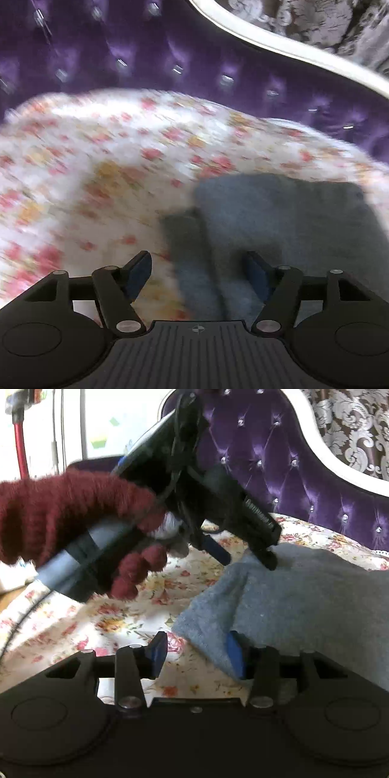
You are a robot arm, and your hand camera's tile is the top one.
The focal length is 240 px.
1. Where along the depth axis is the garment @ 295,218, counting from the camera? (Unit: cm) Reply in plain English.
It's about 16.5 centimetres away.
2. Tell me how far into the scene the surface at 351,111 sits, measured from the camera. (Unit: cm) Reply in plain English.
Close to 37.5 centimetres.
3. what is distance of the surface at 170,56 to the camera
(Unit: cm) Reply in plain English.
The camera is 34.0 centimetres from the surface at 170,56.
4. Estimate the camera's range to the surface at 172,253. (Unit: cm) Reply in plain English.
Around 16.6 centimetres.
